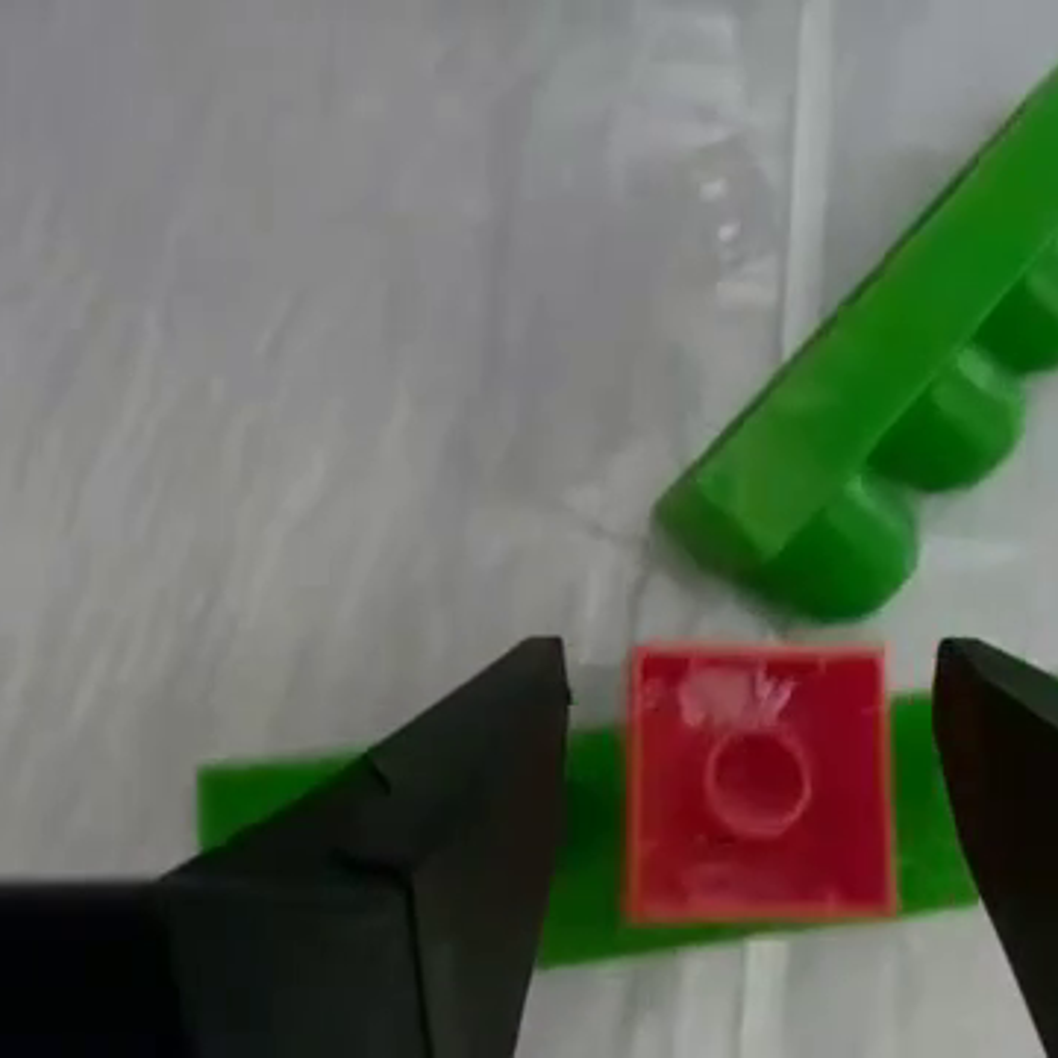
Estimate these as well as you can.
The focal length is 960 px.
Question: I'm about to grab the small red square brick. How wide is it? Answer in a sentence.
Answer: The small red square brick measures 3.1 cm across.

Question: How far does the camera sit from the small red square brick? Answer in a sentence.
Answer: The small red square brick has a depth from the camera of 11.2 cm.

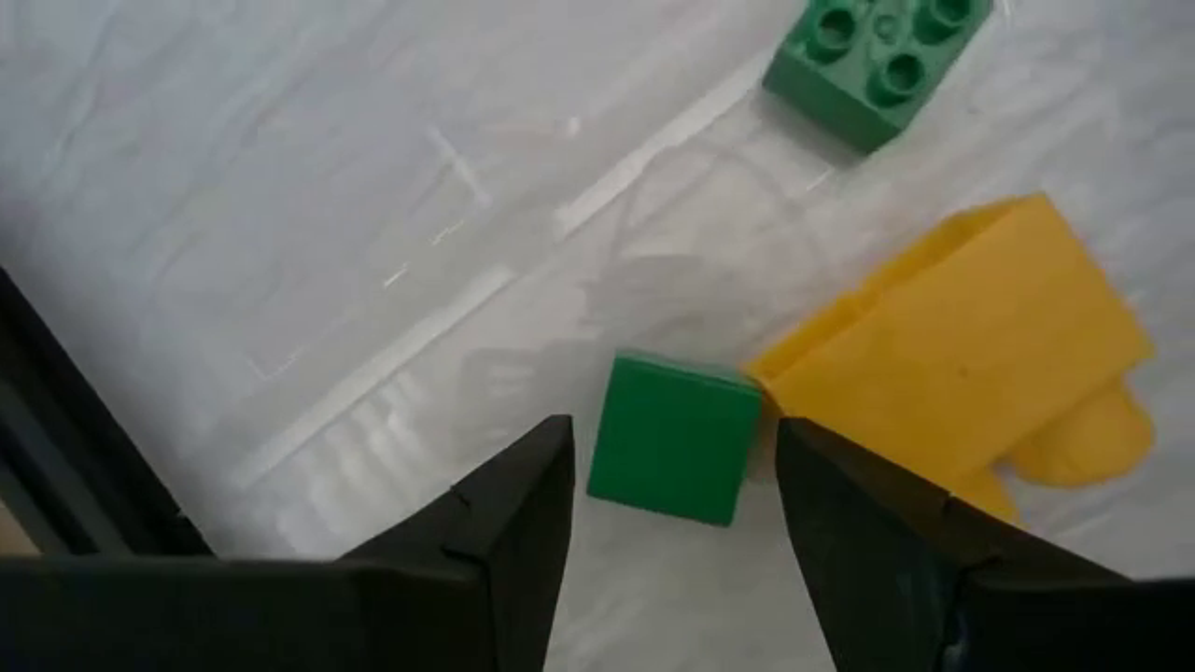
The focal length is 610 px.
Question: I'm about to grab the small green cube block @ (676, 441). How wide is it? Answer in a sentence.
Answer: The small green cube block @ (676, 441) measures 3.0 cm across.

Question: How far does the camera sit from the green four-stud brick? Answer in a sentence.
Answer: The green four-stud brick has a depth from the camera of 12.3 cm.

